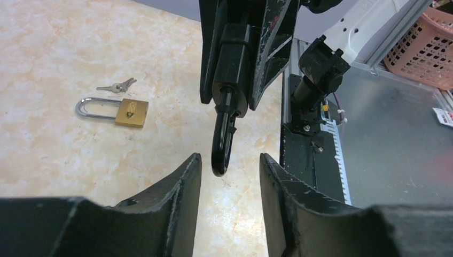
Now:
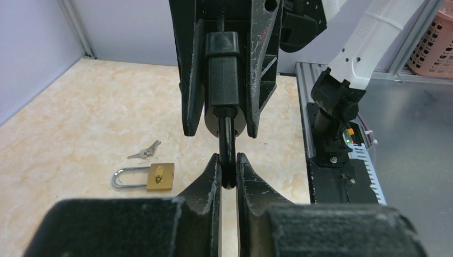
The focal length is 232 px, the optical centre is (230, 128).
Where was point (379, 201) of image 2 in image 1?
[340, 170]
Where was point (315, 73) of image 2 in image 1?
[302, 49]
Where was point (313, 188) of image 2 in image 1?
[283, 150]
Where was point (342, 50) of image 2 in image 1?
[341, 20]
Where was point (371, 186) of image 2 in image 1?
[335, 156]
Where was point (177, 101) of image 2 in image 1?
[159, 44]
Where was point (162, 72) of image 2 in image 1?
[145, 11]
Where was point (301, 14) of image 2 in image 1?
out of view
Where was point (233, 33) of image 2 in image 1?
moved
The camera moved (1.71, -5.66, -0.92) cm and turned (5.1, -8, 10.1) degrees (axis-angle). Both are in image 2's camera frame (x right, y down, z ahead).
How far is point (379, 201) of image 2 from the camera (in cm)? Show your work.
Same point in image 1: (340, 170)
Lens distortion: small
Without the rotation = (340, 170) rotated by (-5.1, 8, -10.1) degrees = (394, 171)
Shift in y = 171 − 201 = -30 px
Pixels from centre = 171 − 128 = 43 px
Depth = (focal length × move down − pixels from centre × move ahead) / shift = (232 × (-5.66) − 43 × (-0.92)) / (-30) = (-1313.12 − (-39.56)) / (-30) = -1273.56 / (-30) = 42.5 cm
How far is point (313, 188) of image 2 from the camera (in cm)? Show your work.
Same point in image 1: (283, 150)
Lens distortion: small
Without the rotation = (283, 150) rotated by (-5.1, 8, -10.1) degrees = (324, 159)
Shift in y = 159 − 188 = -29 px
Pixels from centre = 159 − 128 = 31 px
Depth = (focal length × move down − pixels from centre × move ahead) / shift = (232 × (-5.66) − 31 × (-0.92)) / (-29) = (-1313.12 − (-28.52)) / (-29) = -1284.6 / (-29) = 44.3 cm
